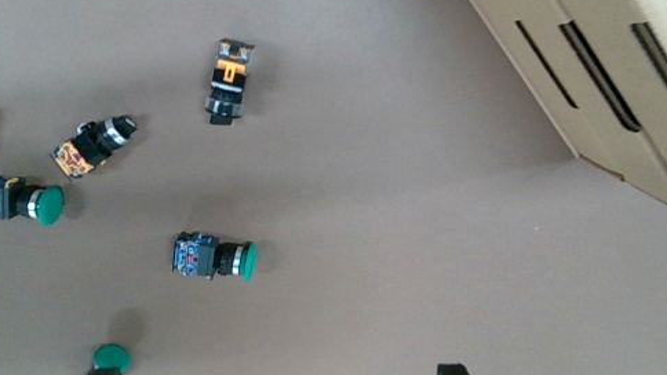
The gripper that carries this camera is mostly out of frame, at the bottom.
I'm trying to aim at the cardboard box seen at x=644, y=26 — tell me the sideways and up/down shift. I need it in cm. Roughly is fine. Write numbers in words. right by seventeen centimetres and up by twelve centimetres
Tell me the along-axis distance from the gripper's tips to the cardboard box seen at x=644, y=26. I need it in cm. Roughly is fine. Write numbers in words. eleven centimetres
